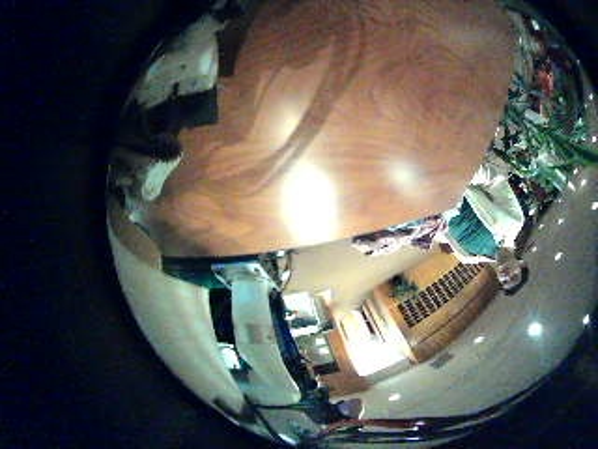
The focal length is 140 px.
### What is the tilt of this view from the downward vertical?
49 deg.

